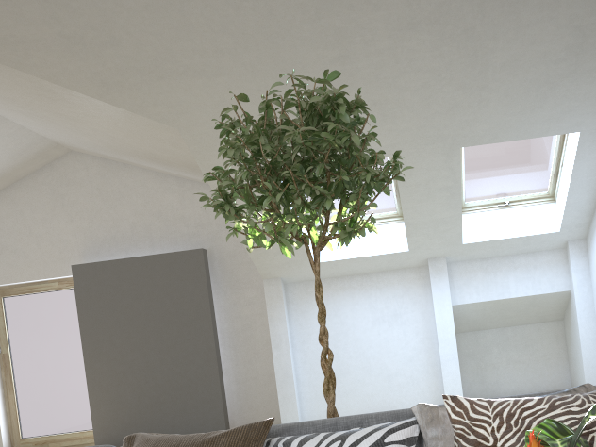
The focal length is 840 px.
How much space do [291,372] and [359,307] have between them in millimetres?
1057

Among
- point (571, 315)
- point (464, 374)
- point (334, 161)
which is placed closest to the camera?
point (334, 161)

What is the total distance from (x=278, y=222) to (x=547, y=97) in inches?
159

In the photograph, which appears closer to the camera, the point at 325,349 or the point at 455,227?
the point at 325,349

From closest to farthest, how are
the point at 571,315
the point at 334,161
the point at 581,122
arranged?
1. the point at 334,161
2. the point at 581,122
3. the point at 571,315

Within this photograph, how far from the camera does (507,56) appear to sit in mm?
6338

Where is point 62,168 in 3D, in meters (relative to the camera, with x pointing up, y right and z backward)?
(0.64, -2.88, -11.08)

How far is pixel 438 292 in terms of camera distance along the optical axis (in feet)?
30.1

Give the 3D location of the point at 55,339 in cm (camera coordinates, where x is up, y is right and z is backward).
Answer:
(-150, -306, -1106)

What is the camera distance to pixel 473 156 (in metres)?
8.19

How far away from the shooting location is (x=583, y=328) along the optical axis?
8858 mm

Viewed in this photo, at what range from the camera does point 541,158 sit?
8276 mm

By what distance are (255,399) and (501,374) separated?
3.06m

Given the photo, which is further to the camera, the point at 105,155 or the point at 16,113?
the point at 105,155

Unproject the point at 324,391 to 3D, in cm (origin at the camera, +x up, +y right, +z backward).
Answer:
(-67, 10, -331)

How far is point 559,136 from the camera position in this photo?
7.90 metres

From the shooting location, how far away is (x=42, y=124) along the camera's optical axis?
9234mm

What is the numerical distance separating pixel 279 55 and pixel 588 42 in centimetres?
228

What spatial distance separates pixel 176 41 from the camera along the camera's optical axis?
20.1ft

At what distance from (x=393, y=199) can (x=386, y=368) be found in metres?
1.93

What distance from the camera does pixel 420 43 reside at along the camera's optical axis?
20.4 ft

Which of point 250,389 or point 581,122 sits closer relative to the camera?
point 581,122

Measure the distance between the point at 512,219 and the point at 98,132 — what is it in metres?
4.27
